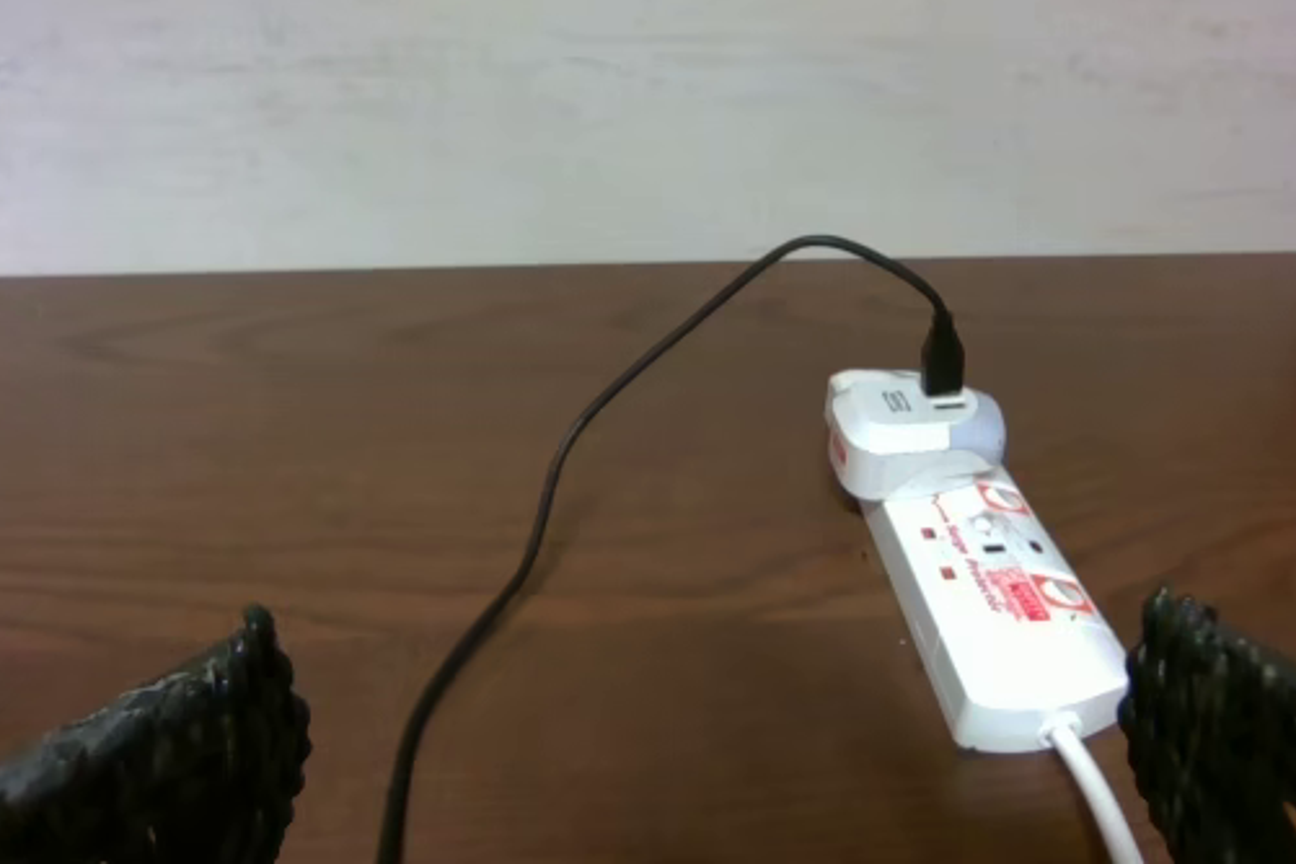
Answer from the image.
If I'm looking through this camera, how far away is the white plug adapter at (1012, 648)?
Approximately 274 mm
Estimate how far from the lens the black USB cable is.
Approximately 343 mm
